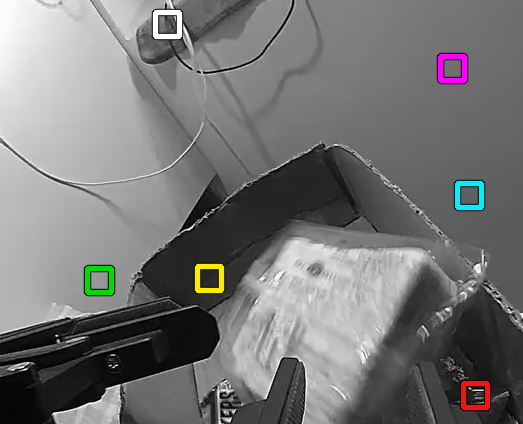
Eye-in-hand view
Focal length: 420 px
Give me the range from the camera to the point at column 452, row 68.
around 19.0 in

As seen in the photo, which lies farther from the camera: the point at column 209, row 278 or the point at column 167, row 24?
the point at column 167, row 24

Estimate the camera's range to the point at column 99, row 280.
around 23.8 in

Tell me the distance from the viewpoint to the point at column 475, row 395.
around 5.3 in

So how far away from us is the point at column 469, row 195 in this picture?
around 23.9 in

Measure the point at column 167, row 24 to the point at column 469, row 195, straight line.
around 21.8 in

